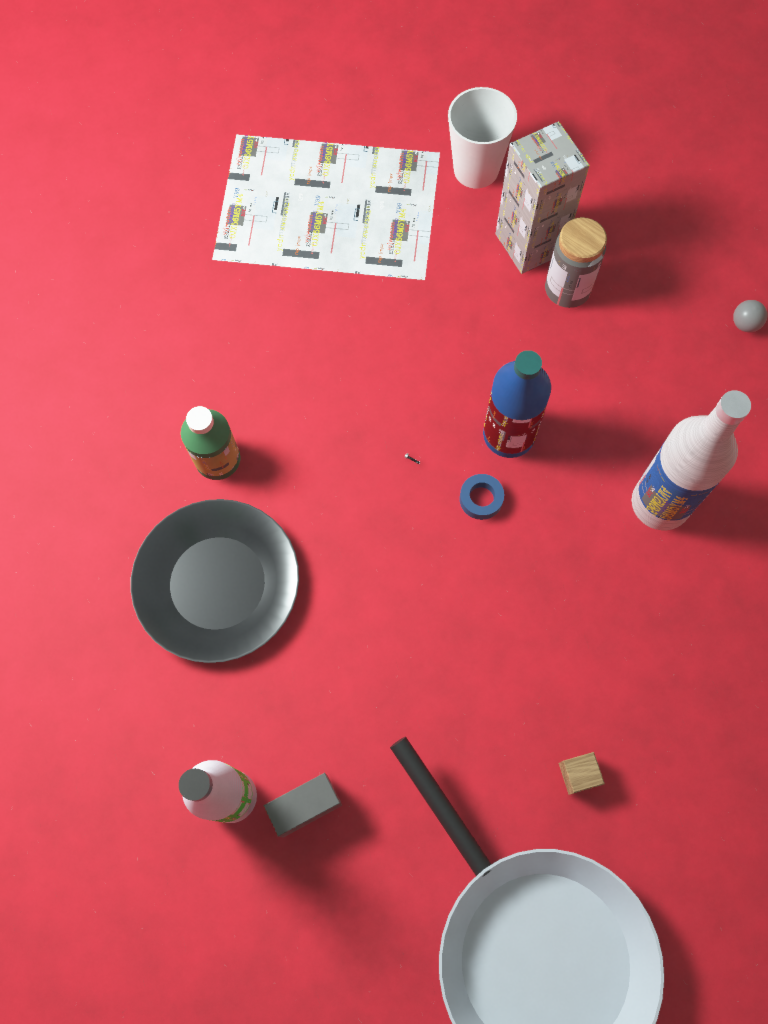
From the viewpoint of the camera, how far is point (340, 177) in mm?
1462

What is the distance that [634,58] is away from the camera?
1.522m

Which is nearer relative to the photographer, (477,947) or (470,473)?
(477,947)

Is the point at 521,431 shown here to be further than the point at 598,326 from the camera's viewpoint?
No

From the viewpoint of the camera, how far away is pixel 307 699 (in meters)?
1.230

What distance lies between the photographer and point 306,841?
1179mm

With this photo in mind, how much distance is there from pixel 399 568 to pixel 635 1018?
0.565 m

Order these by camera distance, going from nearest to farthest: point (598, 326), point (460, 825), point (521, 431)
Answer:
point (460, 825) < point (521, 431) < point (598, 326)

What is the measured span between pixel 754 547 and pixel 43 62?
1.236 meters

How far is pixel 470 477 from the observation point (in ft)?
4.254

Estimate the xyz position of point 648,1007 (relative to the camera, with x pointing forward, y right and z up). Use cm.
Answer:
(108.9, 28.2, -52.8)

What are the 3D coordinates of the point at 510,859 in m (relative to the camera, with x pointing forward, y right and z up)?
(1.129, 0.140, -0.384)

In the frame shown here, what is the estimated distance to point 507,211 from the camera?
1.352m

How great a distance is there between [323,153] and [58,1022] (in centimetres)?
116.5

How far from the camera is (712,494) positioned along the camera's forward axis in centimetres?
130.6

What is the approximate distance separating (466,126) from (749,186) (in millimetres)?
411

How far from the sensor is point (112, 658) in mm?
1249
